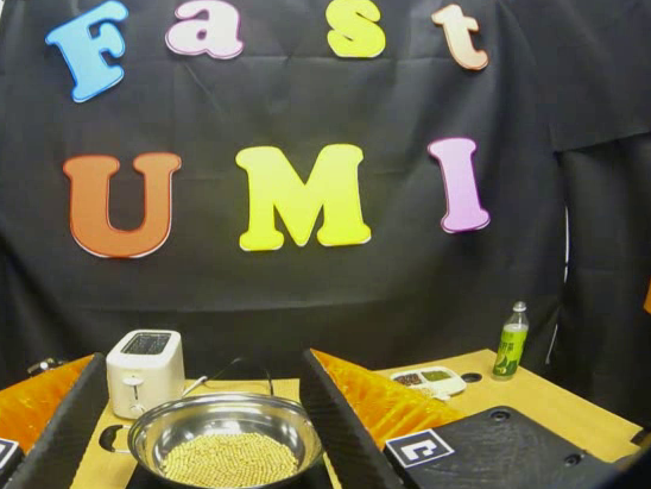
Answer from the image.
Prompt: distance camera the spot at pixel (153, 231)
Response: 33.8 inches

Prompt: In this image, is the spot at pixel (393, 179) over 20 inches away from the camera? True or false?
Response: true

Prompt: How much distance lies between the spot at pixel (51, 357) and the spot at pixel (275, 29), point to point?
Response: 49.6 inches

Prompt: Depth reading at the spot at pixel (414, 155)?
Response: 40.5 inches

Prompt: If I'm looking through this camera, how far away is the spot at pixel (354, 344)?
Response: 39.3 inches

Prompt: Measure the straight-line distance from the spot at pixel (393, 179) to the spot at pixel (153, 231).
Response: 25.6 inches

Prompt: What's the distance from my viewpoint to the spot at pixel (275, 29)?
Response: 37.4 inches

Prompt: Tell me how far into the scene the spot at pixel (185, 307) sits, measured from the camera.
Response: 35.2 inches

